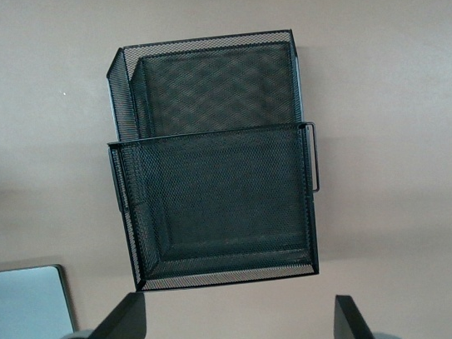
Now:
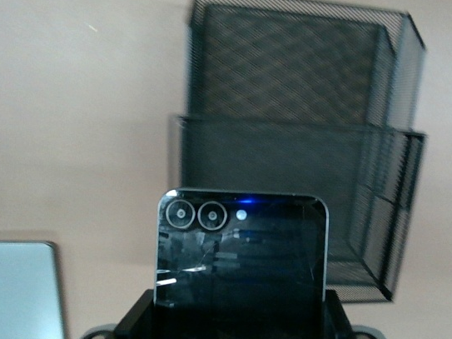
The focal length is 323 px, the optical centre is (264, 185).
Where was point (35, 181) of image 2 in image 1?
[40, 217]
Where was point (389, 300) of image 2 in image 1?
[317, 272]
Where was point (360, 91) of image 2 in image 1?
[285, 102]
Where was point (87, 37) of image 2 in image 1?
[61, 101]
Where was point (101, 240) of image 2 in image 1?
[96, 258]
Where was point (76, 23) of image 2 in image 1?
[52, 93]
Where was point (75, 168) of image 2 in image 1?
[67, 202]
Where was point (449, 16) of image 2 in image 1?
[347, 21]
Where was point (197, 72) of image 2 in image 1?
[144, 111]
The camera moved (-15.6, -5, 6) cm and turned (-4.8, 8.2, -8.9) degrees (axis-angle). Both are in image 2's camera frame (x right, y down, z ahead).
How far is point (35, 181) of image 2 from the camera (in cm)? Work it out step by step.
In image 1: (40, 217)
Lens distortion: small
With the camera's turn undone = (40, 217) rotated by (4.8, -8.2, 8.9) degrees = (-37, 149)
Shift in x = -37 - 35 = -72 px
Pixels from centre = -37 - 264 = -301 px
Depth = (focal length * move right - pixels from centre * move ahead) / shift = (323 * (-15.6) - (-301) * 6) / (-72) = (-5038.8 - (-1806)) / (-72) = -3232.8 / (-72) = 44.9 cm
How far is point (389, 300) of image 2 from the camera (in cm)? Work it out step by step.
In image 1: (317, 272)
Lens distortion: small
With the camera's turn undone = (317, 272) rotated by (4.8, -8.2, 8.9) degrees = (258, 246)
Shift in x = 258 - 389 = -131 px
Pixels from centre = 258 - 264 = -6 px
Depth = (focal length * move right - pixels from centre * move ahead) / shift = (323 * (-15.6) - (-6) * 6) / (-131) = (-5038.8 - (-36)) / (-131) = -5002.8 / (-131) = 38.2 cm
